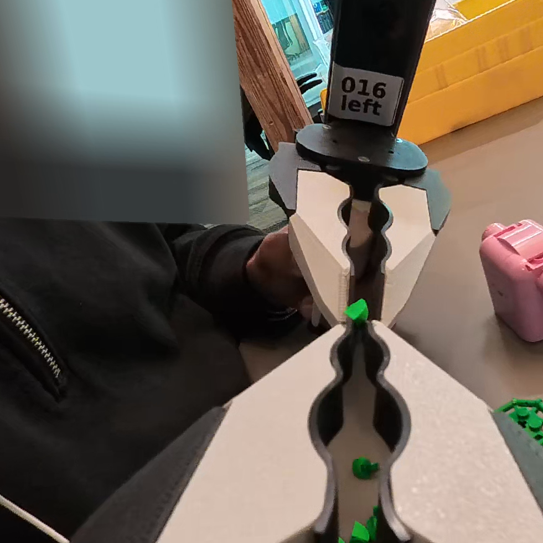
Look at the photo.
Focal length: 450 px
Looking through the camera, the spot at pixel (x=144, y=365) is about 29.5 centimeters away.
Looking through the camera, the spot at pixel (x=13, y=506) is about 17.6 centimeters away.
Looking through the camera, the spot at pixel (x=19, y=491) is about 18.9 centimeters away.
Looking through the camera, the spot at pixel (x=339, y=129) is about 27.2 centimeters away.
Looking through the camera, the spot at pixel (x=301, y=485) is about 7.1 centimeters away.
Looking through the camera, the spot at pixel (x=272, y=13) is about 580.5 centimeters away.
